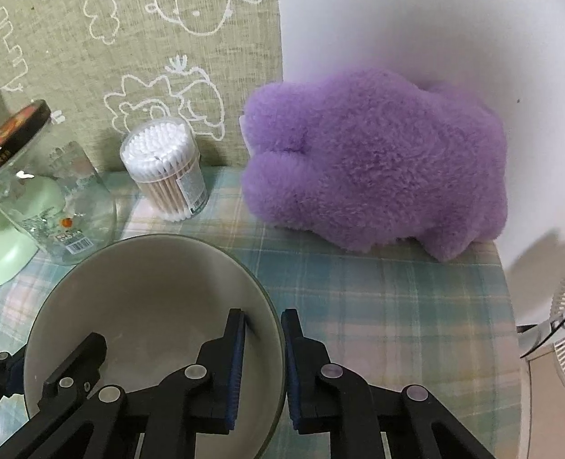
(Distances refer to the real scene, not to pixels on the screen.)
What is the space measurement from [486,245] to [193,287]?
0.252 metres

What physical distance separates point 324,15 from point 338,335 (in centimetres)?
22.7

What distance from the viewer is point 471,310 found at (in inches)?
6.98

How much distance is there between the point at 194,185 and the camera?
0.217 meters

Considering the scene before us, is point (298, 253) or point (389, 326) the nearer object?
point (389, 326)

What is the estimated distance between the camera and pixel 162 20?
159mm

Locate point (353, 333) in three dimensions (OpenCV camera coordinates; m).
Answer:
(0.049, 0.069, 0.175)

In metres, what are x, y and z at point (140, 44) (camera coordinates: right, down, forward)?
(-0.114, -0.159, 0.175)

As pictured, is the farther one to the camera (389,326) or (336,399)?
(389,326)

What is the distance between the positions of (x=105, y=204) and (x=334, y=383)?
23.7 centimetres

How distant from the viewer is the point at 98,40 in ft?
0.533

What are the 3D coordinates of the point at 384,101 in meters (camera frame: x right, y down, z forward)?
(0.066, -0.081, 0.156)

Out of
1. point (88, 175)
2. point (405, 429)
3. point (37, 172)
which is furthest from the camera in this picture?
point (88, 175)

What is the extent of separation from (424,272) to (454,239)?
3.6 cm

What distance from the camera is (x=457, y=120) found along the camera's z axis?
151 mm

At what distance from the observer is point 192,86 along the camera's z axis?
0.213m

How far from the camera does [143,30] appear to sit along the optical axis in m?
0.164

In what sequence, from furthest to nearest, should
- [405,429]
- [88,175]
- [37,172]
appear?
[88,175]
[37,172]
[405,429]

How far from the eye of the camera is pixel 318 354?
8.8cm

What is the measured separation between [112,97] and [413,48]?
271 mm

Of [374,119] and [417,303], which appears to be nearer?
[374,119]

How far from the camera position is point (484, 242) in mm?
213

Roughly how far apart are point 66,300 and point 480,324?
27.9 cm
